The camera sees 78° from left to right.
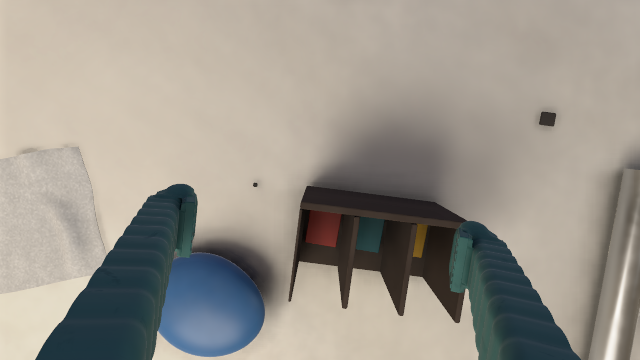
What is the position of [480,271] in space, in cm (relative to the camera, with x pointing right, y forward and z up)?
(8.5, 20.7, -4.8)

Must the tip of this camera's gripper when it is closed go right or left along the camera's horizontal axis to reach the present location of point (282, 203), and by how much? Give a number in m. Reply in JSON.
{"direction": "left", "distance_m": 0.055}

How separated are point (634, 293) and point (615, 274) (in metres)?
0.03

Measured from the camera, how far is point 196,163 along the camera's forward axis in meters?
0.54

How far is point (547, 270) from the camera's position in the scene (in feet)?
1.81

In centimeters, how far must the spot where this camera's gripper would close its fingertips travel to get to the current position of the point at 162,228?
13.4

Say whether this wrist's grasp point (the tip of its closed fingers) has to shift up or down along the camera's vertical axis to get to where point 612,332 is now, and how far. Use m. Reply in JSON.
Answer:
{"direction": "down", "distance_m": 0.163}

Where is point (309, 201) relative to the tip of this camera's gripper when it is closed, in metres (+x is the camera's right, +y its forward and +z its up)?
(-0.014, 0.110, 0.018)

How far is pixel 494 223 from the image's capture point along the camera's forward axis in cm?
54.7

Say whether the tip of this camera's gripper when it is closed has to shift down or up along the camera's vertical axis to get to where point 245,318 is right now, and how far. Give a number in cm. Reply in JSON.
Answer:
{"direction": "down", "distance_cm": 13.7}

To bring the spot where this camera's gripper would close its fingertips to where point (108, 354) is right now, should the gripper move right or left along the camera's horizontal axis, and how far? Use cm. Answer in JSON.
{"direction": "left", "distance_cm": 5.1}

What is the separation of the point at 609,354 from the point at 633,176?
239 millimetres

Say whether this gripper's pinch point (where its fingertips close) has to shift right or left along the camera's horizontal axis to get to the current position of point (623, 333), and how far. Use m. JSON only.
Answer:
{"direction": "right", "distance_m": 0.396}

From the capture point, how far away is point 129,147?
0.54 metres

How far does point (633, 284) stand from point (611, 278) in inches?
0.92

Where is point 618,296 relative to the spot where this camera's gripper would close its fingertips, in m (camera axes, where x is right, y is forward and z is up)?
(0.390, 0.218, -0.113)

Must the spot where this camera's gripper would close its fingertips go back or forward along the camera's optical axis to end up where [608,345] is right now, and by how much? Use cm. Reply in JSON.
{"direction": "forward", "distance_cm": 22.5}

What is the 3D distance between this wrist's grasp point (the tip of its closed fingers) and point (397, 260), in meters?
0.18

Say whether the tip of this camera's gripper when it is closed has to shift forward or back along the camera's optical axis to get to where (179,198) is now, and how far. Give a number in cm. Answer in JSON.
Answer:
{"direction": "back", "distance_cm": 2.9}

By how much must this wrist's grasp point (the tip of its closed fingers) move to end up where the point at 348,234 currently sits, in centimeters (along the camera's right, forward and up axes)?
(2.9, 14.5, -2.2)
